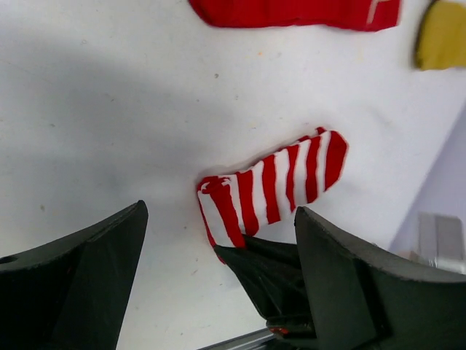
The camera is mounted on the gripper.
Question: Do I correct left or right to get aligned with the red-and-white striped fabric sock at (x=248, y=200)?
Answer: right

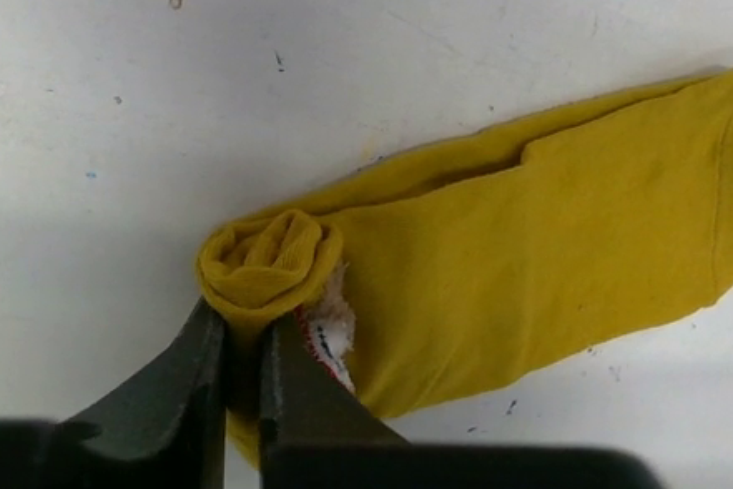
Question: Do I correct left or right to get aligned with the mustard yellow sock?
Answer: right

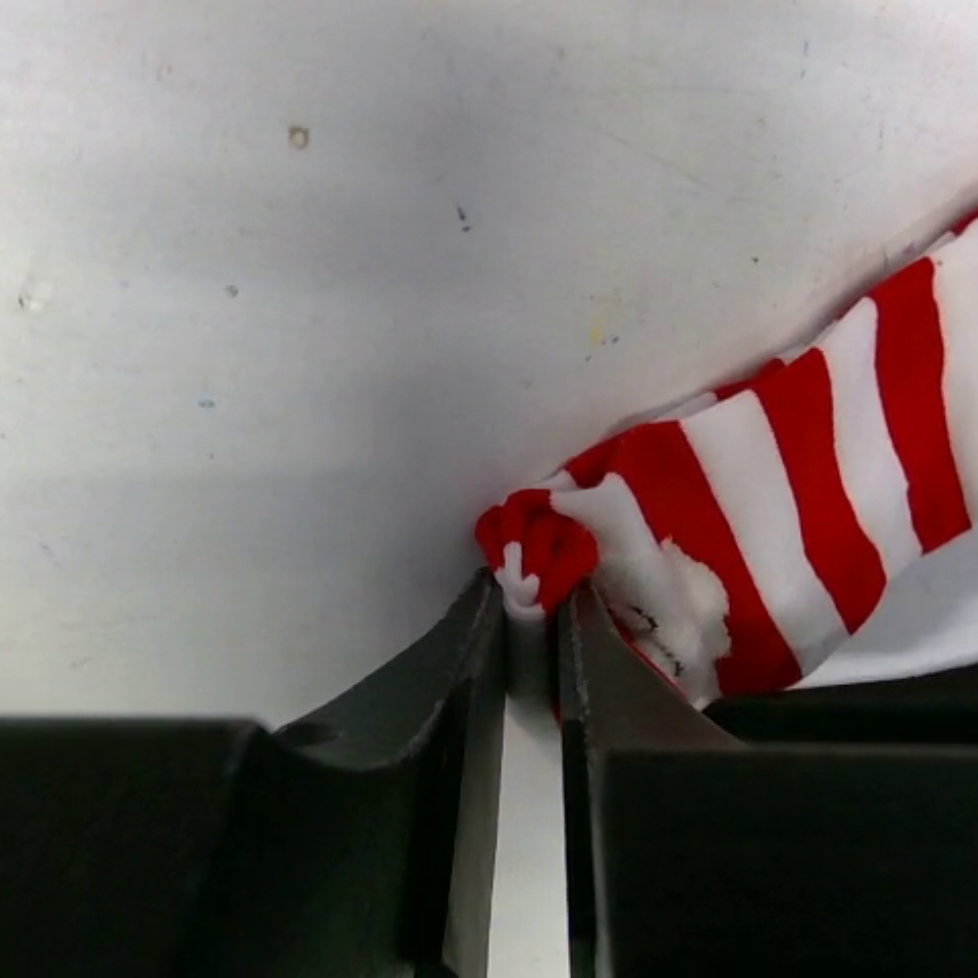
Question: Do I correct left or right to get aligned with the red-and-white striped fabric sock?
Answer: right

